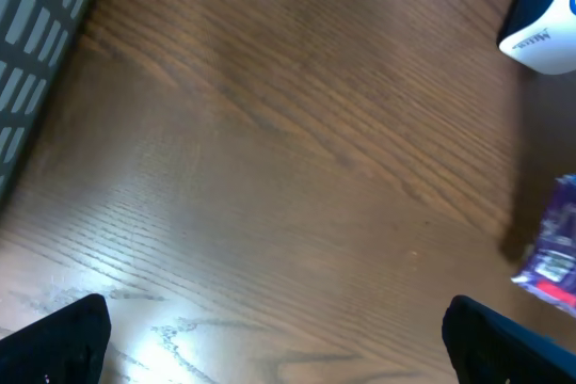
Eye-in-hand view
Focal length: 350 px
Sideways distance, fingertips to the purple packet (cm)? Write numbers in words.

Right by twenty-seven centimetres.

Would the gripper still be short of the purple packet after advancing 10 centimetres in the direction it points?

Yes.

